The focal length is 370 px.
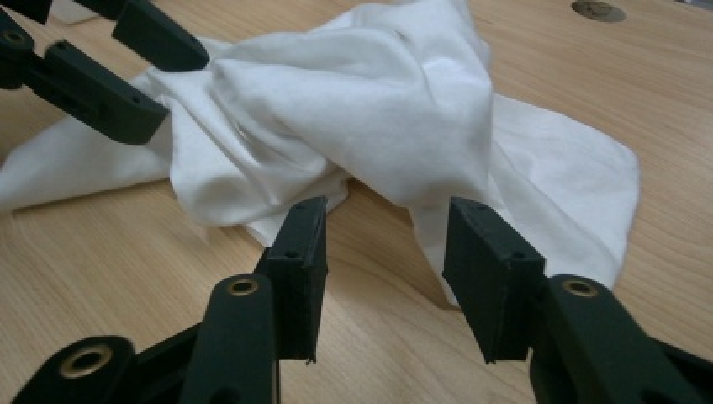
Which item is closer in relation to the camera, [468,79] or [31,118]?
[468,79]

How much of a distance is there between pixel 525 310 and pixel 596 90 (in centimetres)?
25.7

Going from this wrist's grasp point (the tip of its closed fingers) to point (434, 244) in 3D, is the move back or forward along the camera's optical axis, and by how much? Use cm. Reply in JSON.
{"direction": "forward", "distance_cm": 4.0}

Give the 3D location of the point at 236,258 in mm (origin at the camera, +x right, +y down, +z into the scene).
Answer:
(-53, 25, 163)

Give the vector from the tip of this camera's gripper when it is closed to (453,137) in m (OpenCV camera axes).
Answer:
(0.023, -0.029, 0.005)

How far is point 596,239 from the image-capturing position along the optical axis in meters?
0.169

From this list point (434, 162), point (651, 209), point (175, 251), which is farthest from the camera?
point (651, 209)

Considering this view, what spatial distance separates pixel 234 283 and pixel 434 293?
0.353 ft

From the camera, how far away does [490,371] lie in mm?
138

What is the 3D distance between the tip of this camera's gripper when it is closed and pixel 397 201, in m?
0.020

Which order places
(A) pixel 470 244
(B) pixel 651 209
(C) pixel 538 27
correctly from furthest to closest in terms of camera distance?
(C) pixel 538 27 > (B) pixel 651 209 > (A) pixel 470 244

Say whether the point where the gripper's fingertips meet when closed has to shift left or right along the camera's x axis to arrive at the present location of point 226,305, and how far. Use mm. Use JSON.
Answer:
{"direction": "left", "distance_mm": 31}

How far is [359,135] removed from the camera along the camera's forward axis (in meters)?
0.119

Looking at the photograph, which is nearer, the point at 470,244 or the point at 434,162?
the point at 470,244

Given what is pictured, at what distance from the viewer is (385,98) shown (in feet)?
0.384

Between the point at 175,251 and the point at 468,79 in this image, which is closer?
the point at 468,79

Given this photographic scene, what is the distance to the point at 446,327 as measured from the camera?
148mm

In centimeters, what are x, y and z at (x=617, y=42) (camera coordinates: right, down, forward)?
(22.5, -13.7, 31.0)

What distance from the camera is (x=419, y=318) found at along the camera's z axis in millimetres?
150

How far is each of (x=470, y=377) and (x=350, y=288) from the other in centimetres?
5.7

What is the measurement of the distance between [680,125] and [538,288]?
25.4cm

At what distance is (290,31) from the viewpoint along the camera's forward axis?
0.972 feet

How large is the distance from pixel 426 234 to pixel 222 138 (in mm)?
91

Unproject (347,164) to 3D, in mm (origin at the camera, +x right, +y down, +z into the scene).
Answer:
(-3, -15, 139)

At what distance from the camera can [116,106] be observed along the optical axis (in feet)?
0.392

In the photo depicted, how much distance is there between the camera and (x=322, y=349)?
0.141 metres

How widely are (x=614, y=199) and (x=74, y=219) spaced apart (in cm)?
27.0
